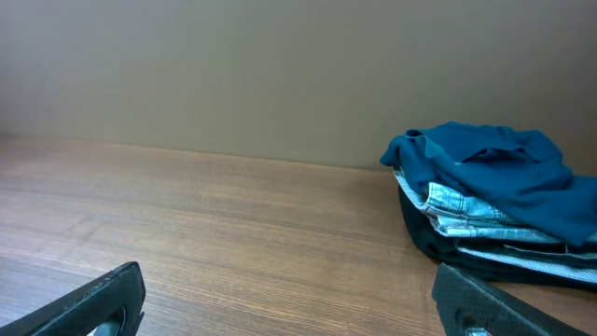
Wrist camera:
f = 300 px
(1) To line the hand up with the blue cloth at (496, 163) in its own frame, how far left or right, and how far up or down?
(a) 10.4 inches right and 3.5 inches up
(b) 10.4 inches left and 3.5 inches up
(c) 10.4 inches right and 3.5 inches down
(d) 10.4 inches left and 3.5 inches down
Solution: c
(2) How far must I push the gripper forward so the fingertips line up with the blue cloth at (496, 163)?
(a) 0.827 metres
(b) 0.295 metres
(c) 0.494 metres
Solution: b
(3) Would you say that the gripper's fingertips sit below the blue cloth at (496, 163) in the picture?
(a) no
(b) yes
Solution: b
